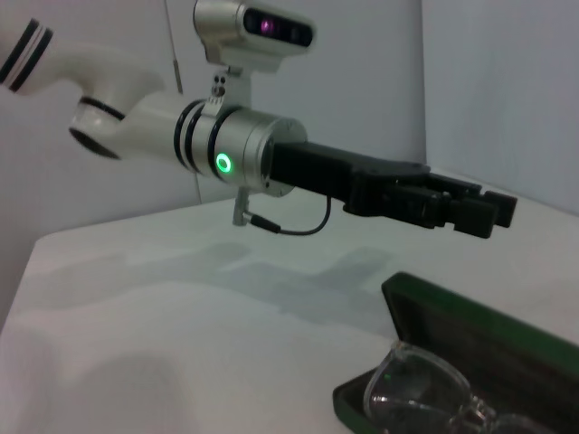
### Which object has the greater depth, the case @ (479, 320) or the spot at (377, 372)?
The spot at (377, 372)

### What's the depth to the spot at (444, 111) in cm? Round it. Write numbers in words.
Eighty-four centimetres

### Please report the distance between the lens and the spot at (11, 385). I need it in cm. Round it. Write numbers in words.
Forty-two centimetres

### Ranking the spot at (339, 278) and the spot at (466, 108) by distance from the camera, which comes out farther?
The spot at (466, 108)

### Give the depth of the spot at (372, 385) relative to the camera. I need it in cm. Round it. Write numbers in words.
Thirty-five centimetres

